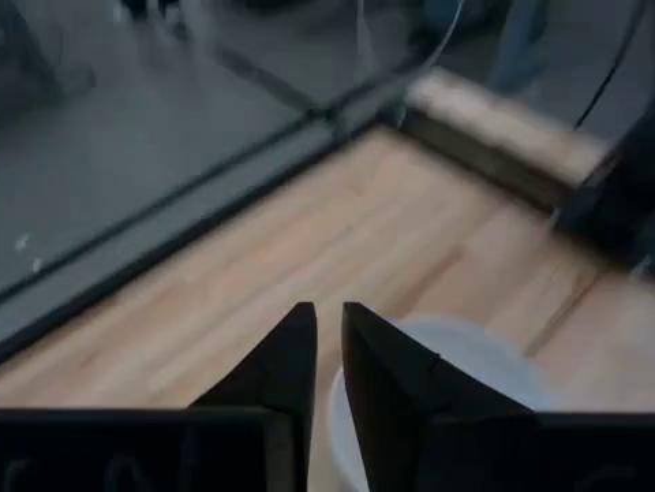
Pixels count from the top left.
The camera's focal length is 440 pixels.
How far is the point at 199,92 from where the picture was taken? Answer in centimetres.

250 cm

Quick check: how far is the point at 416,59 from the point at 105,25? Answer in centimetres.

217 cm

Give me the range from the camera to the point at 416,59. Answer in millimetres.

2650 mm

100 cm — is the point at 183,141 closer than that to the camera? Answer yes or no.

no

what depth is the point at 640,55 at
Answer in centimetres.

258 cm

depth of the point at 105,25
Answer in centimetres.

301 cm

